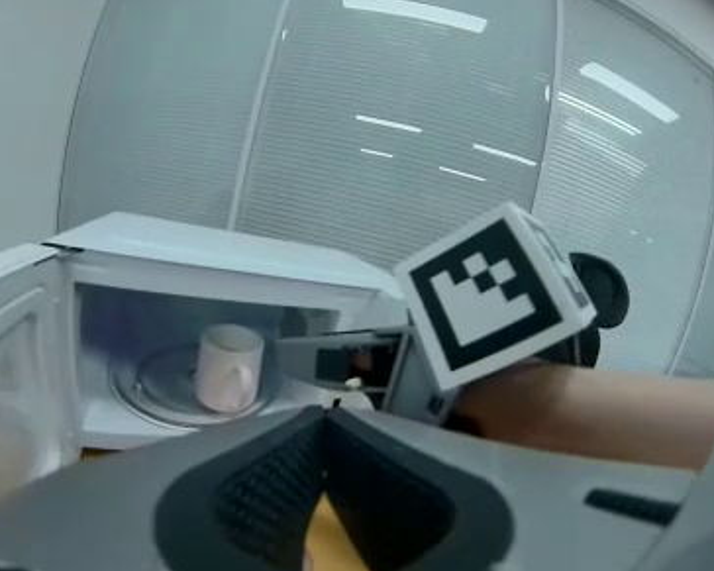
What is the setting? It is an indoor space with glass panels and blinds in the background.
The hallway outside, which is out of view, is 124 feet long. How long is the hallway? 124 feet
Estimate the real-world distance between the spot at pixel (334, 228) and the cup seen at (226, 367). 80.3 cm.
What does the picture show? A gripper camera's view of an open white microwave with a mug inside, beside a person's arm and a device bearing a black-and-white marker.
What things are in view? An open microwave, a mug, a cube with a black-and-white marker, an arm, gripper fingers and glass panels with blinds.
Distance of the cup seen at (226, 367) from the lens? 32.5 cm.
